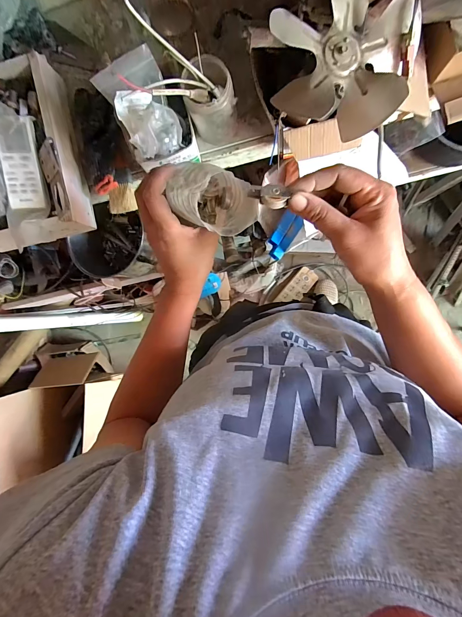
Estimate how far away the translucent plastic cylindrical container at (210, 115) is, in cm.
40.9
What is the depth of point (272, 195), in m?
0.265
